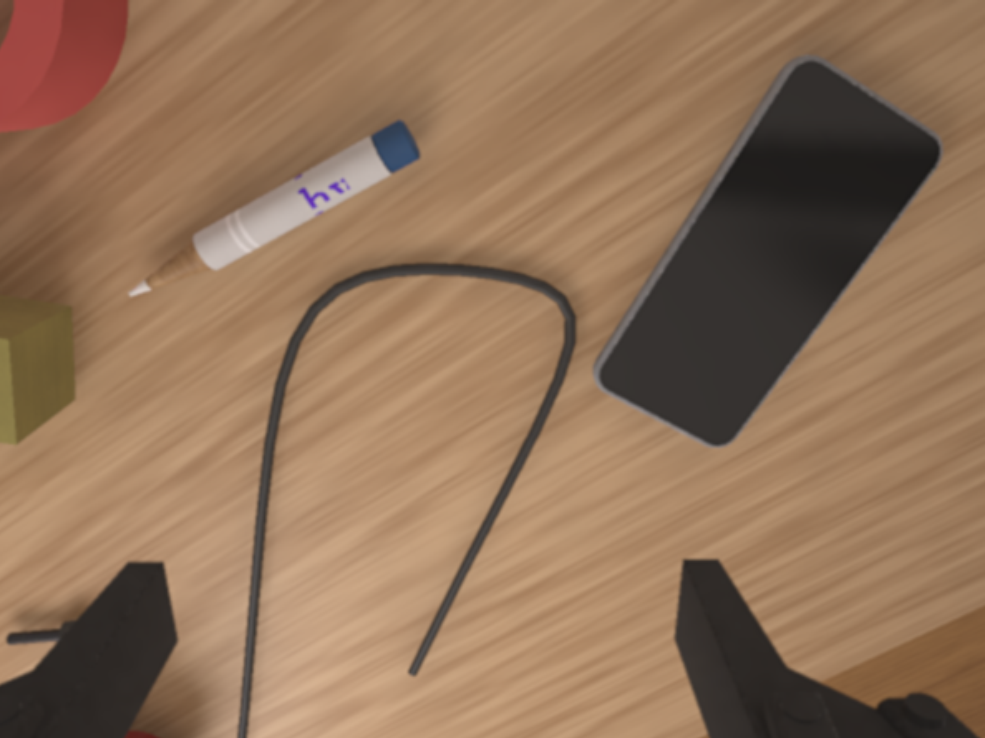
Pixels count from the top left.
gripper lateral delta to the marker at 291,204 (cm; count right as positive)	-6.5
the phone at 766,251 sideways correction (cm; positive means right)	12.6
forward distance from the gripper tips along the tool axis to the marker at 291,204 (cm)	19.8
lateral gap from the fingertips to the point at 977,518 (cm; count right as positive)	24.8
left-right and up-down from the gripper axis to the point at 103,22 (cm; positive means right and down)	(-12.4, -10.3)
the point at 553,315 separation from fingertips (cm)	21.8
